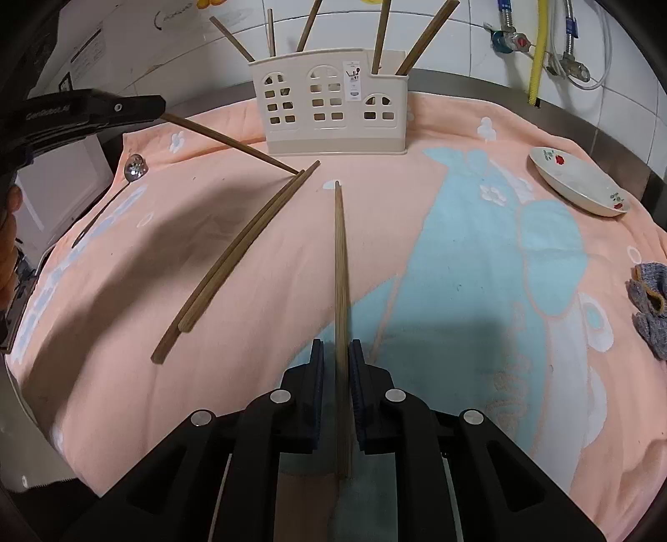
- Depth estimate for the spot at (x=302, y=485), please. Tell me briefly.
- The spot at (x=302, y=485) sits about 3.4in away.
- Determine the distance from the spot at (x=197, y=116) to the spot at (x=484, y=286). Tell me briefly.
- 20.1in
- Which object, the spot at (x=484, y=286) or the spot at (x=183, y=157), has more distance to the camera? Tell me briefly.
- The spot at (x=183, y=157) is further.
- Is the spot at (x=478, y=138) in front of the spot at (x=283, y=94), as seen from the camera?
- No.
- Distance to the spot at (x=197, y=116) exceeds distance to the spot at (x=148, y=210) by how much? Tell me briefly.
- About 3.2in.
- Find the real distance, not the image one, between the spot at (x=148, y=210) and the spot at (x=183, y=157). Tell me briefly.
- Approximately 7.4in.
